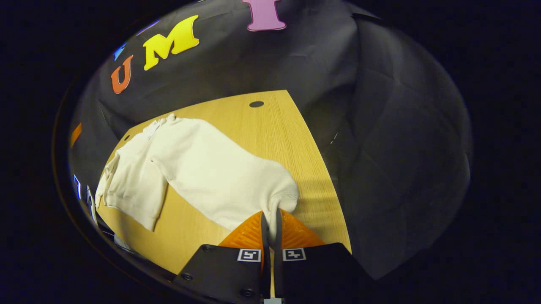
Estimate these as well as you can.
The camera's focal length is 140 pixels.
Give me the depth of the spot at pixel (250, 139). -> About 33 cm.
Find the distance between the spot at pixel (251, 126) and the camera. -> The depth is 37 cm.
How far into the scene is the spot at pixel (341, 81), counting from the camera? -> Around 48 cm.
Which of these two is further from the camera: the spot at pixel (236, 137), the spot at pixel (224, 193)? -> I'd go with the spot at pixel (236, 137).
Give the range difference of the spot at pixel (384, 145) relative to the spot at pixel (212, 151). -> Around 9 cm deeper.
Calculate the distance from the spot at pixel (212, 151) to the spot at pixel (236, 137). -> Around 8 cm.
